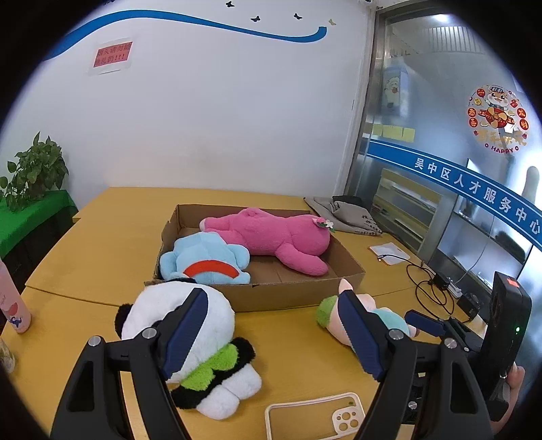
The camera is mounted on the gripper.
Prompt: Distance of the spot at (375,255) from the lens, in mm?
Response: 703 millimeters

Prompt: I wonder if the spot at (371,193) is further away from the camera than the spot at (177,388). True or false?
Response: True

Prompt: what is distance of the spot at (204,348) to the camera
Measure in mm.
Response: 209 millimeters

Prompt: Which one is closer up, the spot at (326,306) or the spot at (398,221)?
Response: The spot at (326,306)

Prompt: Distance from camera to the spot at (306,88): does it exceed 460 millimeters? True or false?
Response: True

